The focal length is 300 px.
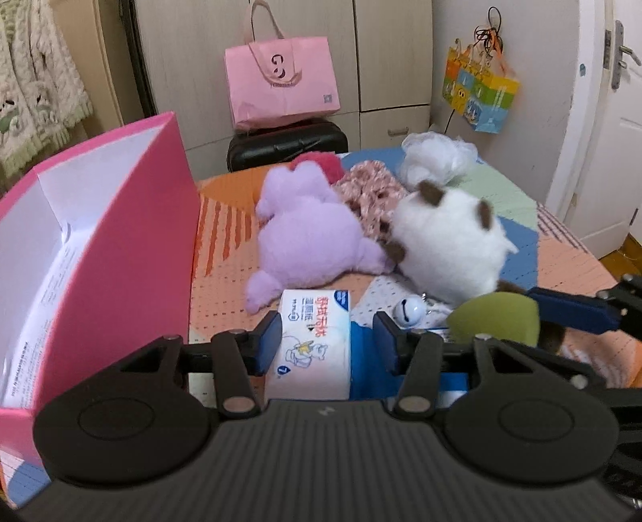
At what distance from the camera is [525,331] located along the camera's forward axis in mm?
118

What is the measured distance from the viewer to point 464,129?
100.0 centimetres

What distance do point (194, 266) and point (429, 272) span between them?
0.621 ft

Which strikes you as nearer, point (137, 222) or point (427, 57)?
point (137, 222)

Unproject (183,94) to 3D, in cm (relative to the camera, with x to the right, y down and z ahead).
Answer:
(-45.0, -48.8, 78.8)

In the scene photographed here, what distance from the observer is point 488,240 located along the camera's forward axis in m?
0.165

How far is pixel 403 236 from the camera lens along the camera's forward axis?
7.65 inches

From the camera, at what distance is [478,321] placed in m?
0.136

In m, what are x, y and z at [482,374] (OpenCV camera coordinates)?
(0.043, 0.034, 0.068)

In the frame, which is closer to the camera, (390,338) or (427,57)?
(390,338)

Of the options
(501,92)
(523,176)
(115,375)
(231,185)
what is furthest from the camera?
(523,176)

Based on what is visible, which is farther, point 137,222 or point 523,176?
point 523,176

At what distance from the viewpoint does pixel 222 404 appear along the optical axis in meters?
0.059

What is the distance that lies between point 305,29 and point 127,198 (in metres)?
0.954

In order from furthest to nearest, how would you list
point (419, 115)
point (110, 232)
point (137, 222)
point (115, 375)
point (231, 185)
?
point (419, 115) > point (231, 185) > point (137, 222) > point (110, 232) > point (115, 375)

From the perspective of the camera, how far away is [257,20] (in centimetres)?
72.3

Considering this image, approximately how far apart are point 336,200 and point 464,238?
0.339 ft

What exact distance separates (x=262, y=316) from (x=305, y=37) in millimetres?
960

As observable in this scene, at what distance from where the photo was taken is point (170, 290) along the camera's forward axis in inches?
7.02

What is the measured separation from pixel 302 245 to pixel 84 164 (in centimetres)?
26.8

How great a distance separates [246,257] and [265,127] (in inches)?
28.35

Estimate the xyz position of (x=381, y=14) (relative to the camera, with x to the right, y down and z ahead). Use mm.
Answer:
(207, -841, 822)

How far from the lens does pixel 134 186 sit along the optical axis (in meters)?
0.145
